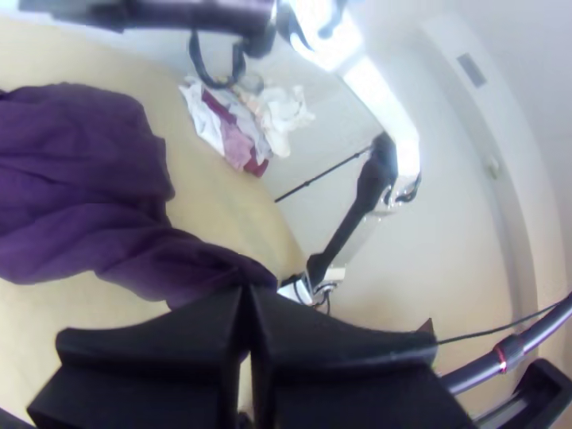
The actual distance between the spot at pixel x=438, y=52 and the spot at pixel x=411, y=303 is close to 1.88 metres.
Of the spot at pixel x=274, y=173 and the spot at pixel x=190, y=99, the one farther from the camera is the spot at pixel x=274, y=173.
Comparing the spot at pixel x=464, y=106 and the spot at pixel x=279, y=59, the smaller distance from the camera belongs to the spot at pixel x=279, y=59.
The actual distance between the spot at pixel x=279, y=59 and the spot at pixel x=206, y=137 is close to 0.82 metres.
